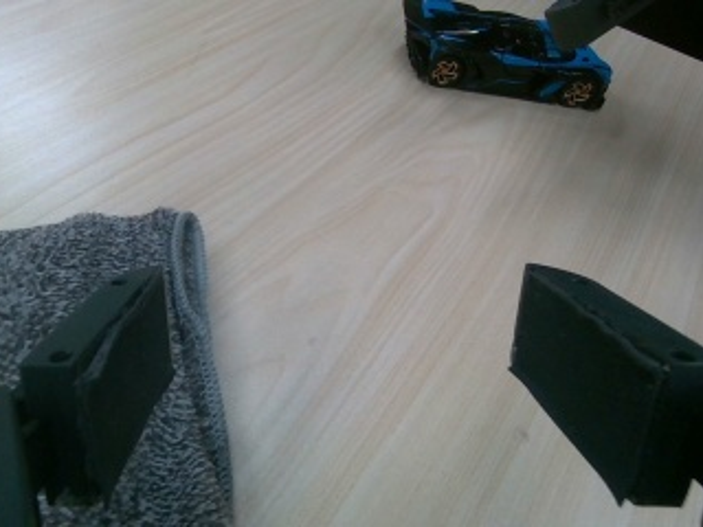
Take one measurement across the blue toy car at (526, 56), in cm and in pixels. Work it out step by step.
Real size ≈ 13.1 cm
Opposite edges: (408, 38), (610, 69)
Size in pixels = √((610 - 408)² + (69 - 38)²) = 204 px
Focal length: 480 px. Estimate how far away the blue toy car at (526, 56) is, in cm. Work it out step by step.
Depth = focal length × real size / size in pixels = 480 × 13.1 / 204 = 30.8 cm
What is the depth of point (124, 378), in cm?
7.5
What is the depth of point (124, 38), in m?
0.296
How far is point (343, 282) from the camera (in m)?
0.211
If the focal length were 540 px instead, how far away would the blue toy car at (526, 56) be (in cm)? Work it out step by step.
Depth = focal length × real size / size in pixels = 540 × 13.1 / 204 = 34.7 cm
